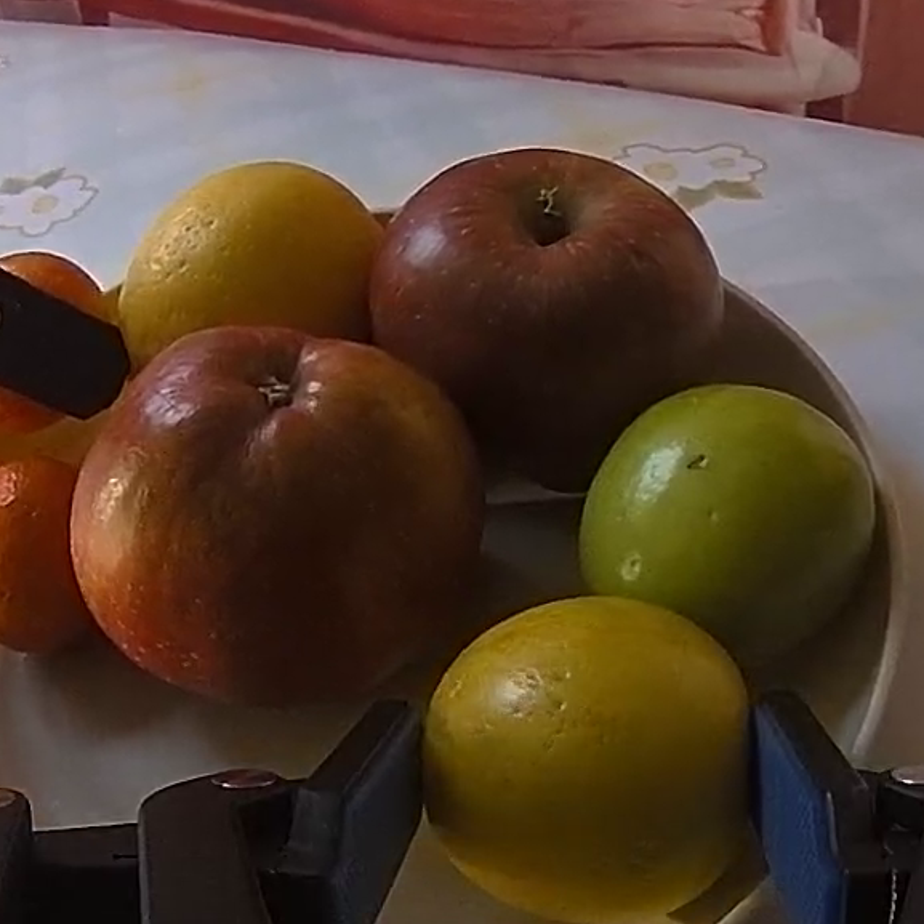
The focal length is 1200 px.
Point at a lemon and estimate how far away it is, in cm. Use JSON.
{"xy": [585, 743], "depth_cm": 12.2}
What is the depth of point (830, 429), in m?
0.198
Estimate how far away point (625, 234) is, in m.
0.218
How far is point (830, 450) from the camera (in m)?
0.194
